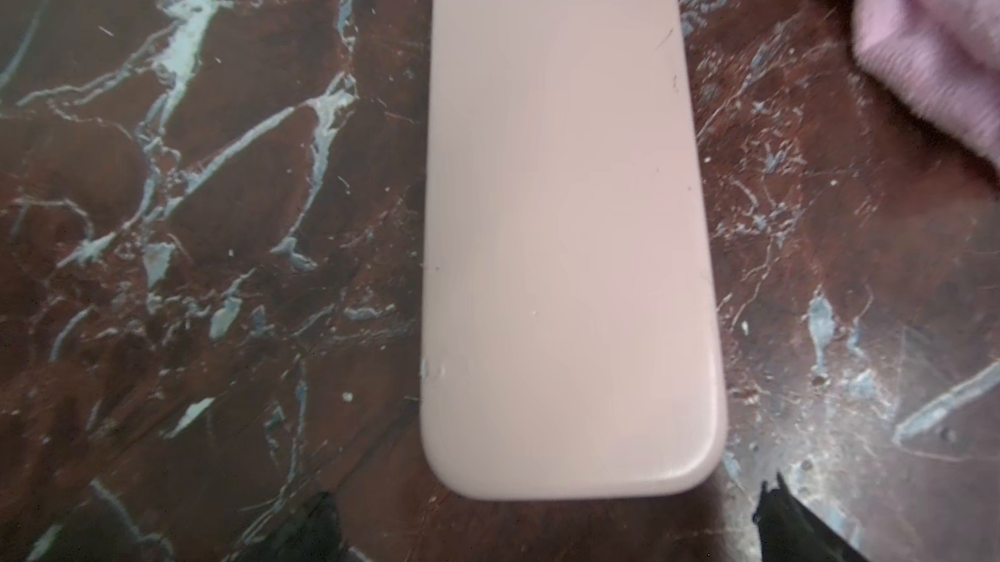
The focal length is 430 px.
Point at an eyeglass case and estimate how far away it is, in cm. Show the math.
Pixel: (567, 184)
Edge pixels: (426, 193), (703, 193)
Size in pixels = 703 - 426 = 277 px
True size ≈ 6.8 cm
Distance = focal length * true size / size in pixels = 430 * 6.8 / 277 = 10.6 cm
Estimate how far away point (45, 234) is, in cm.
14.5
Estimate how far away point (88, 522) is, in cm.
12.3
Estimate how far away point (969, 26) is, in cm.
12.2
